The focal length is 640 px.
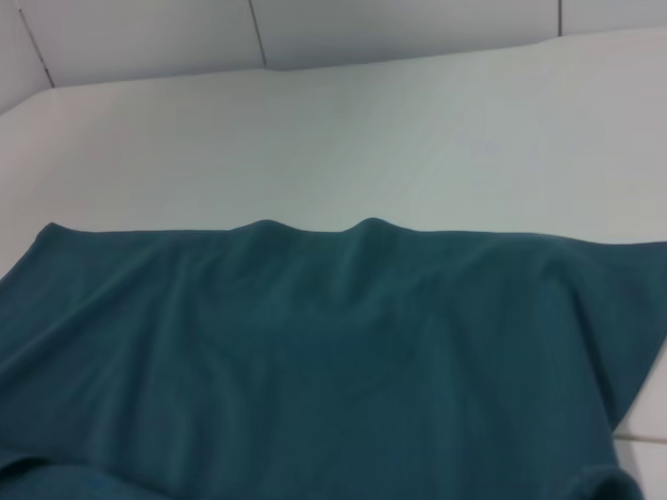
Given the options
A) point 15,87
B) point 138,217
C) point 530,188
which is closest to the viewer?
point 530,188

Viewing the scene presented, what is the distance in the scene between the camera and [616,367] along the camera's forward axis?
336mm

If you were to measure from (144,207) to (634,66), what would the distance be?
520 mm

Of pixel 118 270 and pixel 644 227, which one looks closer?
pixel 644 227

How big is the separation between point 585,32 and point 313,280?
0.52 meters

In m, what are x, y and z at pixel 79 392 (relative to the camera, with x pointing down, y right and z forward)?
(0.089, -0.158, 0.406)

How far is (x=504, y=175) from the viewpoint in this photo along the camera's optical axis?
1.751ft

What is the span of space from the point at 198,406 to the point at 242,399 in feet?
0.08

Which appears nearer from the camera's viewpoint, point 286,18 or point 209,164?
point 209,164

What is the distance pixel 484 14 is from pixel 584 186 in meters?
0.37

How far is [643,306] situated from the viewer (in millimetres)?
367

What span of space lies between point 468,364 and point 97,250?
345mm

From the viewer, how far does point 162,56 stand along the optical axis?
3.156 feet

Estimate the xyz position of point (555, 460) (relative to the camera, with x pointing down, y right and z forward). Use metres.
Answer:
(0.096, 0.101, 0.295)

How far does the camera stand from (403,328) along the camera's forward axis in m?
0.39

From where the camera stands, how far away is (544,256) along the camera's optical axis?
0.42 m

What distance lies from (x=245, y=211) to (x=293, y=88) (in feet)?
1.05

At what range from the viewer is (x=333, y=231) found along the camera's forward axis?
20.24 inches

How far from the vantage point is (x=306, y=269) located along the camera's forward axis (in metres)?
0.46

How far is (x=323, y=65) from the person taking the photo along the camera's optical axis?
0.89 metres

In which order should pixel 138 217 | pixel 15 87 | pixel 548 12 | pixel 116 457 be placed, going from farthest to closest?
pixel 15 87, pixel 548 12, pixel 138 217, pixel 116 457

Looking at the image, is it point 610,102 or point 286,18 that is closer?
point 610,102

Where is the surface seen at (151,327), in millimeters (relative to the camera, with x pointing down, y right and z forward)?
(53, -125, 446)
